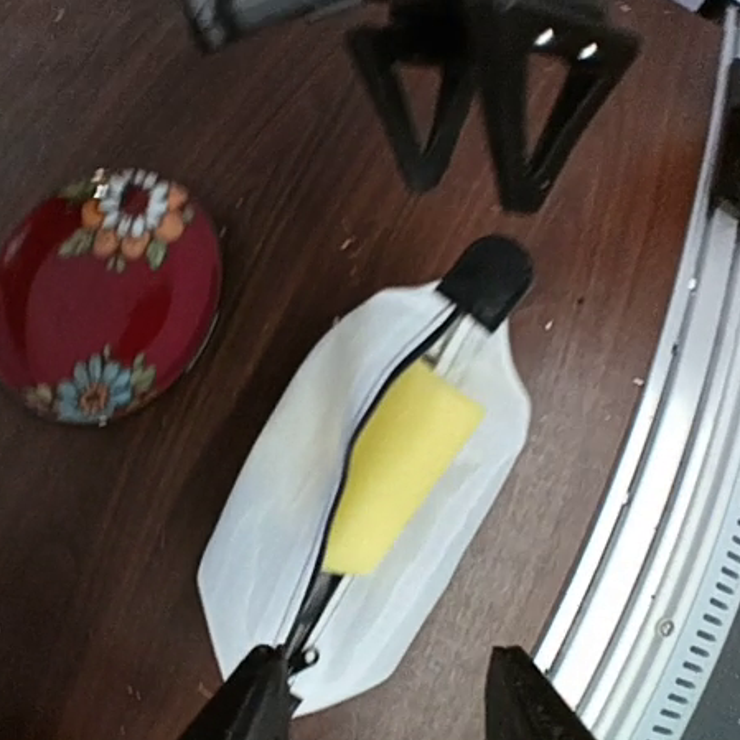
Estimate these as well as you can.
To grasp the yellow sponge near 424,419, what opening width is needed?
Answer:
My estimate is 3.3 centimetres.
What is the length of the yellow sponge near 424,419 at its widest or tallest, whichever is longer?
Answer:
Probably 8.1 centimetres.
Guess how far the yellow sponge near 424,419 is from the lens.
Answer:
About 20.3 centimetres from the camera.
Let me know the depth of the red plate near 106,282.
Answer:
Maybe 30.0 centimetres.
